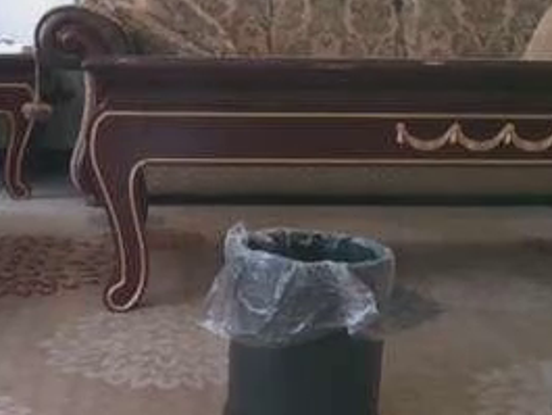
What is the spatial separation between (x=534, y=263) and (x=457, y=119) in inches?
25.74

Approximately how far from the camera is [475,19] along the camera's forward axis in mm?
3423

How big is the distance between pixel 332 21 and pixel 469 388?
88.68 inches

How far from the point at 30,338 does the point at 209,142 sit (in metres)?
0.513

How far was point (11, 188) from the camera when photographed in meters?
2.814

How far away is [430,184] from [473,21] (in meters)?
0.915

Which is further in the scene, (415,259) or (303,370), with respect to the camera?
(415,259)

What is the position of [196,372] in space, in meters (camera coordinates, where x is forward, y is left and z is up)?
(1.359, 0.132, -0.276)

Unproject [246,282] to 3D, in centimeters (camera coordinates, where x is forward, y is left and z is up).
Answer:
(109.3, 4.0, -10.0)

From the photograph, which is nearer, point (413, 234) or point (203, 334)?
point (203, 334)

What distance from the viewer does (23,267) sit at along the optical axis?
194.0cm

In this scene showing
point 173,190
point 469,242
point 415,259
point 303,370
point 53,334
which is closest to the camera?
point 303,370

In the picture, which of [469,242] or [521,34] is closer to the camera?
[469,242]

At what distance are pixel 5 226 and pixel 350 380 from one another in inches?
62.26

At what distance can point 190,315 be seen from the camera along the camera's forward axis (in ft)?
5.405

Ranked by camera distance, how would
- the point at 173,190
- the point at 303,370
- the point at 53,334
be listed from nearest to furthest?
the point at 303,370 < the point at 53,334 < the point at 173,190

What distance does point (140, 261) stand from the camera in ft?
5.379

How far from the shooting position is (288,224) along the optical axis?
2.575 m

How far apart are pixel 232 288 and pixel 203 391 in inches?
9.95

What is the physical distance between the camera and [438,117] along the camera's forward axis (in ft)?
5.540

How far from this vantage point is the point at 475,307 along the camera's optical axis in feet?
5.883

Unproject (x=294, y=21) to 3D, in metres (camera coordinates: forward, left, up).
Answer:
(3.340, -0.064, 0.729)

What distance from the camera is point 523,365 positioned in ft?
4.830
